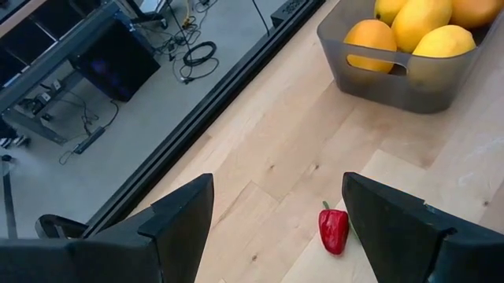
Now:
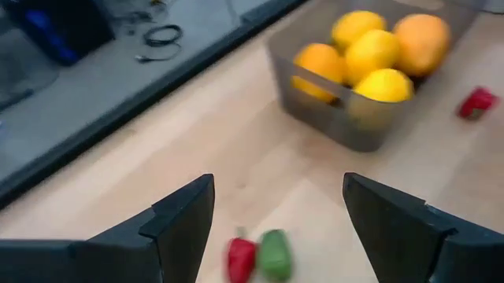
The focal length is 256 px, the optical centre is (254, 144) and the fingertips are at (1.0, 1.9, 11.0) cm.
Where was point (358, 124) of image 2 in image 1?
[423, 87]
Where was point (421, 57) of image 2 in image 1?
[479, 5]
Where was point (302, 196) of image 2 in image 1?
[379, 165]
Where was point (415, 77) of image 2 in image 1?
[476, 28]
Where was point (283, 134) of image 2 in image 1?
[346, 114]
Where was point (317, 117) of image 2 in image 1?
[378, 91]
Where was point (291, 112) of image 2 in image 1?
[350, 92]
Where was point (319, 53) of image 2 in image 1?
[368, 28]
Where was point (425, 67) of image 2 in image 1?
[485, 14]
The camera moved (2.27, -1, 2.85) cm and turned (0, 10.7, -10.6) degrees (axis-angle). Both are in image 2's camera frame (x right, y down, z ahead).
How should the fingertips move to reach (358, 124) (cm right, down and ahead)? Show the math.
Match in image 1: (423, 87)
Lens distortion: small, but the shift is too small to rely on once the turn is undone
Depth by eye ≈ 22.4 cm
Right of the camera = (x - centre x) * depth / focal length = (358 - 254) * 22.4 / 256 = 9.1 cm
Down from the camera = (y - centre y) * depth / focal length = (124 - 144) * 22.4 / 256 = -1.8 cm
From the fingertips = (right, down, depth) - fingertips = (9.1, -1.8, 22.4) - (1.0, 1.9, 11.0) = (8.1, -3.7, 11.4) cm
Between the fingers? no
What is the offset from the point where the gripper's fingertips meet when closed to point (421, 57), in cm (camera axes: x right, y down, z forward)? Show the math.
Match in image 1: (479, 5)
Lens distortion: small
Corrected for the turn = (479, 5) rotated by (0, -10.7, 10.6) degrees = (423, 57)
Parallax in x = 423 - 421 = 2 px, too small to triangulate
Depth by eye ≈ 26.0 cm
Right of the camera ≈ 17.2 cm
Down from the camera ≈ -8.9 cm
From the fingertips = (right, down, depth) - fingertips = (17.2, -8.9, 26.0) - (1.0, 1.9, 11.0) = (16.2, -10.8, 15.0) cm
Between the fingers? no
